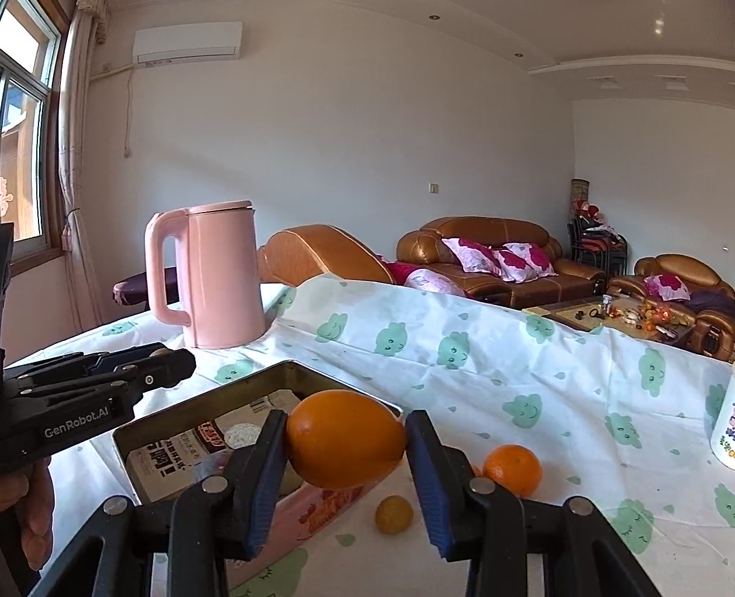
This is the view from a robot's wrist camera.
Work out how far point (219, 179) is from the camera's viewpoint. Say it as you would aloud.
Two hundred nineteen centimetres
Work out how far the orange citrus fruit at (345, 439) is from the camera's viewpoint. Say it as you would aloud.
Ten centimetres
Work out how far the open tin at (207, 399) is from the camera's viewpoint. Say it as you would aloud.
Twenty-eight centimetres
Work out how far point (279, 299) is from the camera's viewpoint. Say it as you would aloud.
Fifty-nine centimetres
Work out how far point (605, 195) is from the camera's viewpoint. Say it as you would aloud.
Three hundred fifty-nine centimetres
